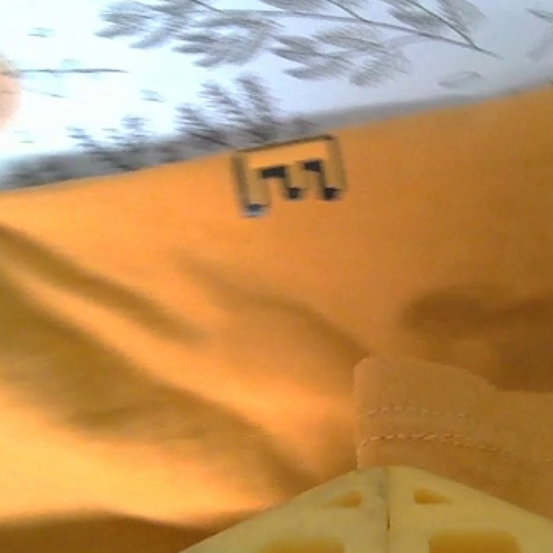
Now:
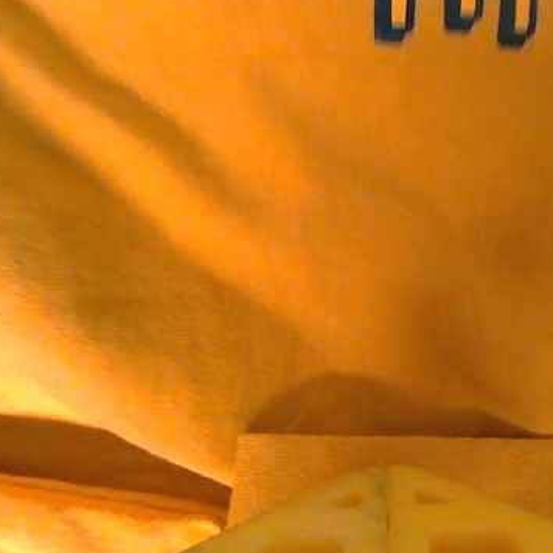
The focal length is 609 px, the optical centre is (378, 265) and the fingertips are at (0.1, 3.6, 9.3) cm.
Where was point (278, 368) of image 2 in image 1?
[230, 442]
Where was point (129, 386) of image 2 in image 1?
[126, 471]
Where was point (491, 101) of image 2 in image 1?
[330, 234]
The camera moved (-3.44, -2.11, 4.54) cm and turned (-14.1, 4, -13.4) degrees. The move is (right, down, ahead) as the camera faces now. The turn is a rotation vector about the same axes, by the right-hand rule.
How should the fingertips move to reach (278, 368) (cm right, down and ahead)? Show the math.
In image 1: (230, 442)
Lens distortion: small
With the camera's turn undone = (230, 442) rotated by (14.1, -4, 13.4) degrees = (170, 248)
Shift in y = 248 - 368 = -120 px
Pixels from centre = 248 - 265 = -17 px
Depth = (focal length * move down - pixels from centre * move ahead) / shift = (609 * (-2.11) - (-17) * 4.54) / (-120) = (-1284.99 - (-77.18)) / (-120) = -1207.81 / (-120) = 10.1 cm
Right of the camera = (x - centre x) * depth / focal length = (278 - 378) * 10.1 / 609 = -1.7 cm
Down from the camera = (y - centre y) * depth / focal length = (368 - 265) * 10.1 / 609 = 1.7 cm
From the fingertips = (right, down, depth) - fingertips = (-1.7, 1.7, 10.1) - (0.1, 3.6, 9.3) = (-1.8, -1.9, 0.8) cm
Would closing now pinch that exact spot? maybe
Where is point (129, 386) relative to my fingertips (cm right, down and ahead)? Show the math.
In image 1: (126, 471)
Lens distortion: small
With the camera's turn undone = (126, 471) rotated by (14.1, -4, 13.4) degrees = (62, 252)
Shift in y = 252 - 386 = -134 px
Pixels from centre = 252 - 265 = -13 px
Depth = (focal length * move down - pixels from centre * move ahead) / shift = (609 * (-2.11) - (-13) * 4.54) / (-134) = (-1284.99 - (-59.02)) / (-134) = -1225.97 / (-134) = 9.1 cm
Right of the camera = (x - centre x) * depth / focal length = (129 - 378) * 9.1 / 609 = -3.7 cm
Down from the camera = (y - centre y) * depth / focal length = (386 - 265) * 9.1 / 609 = 1.8 cm
From the fingertips = (right, down, depth) - fingertips = (-3.7, 1.8, 9.1) - (0.1, 3.6, 9.3) = (-3.8, -1.8, -0.2) cm
Would closing now pinch that exact spot? maybe
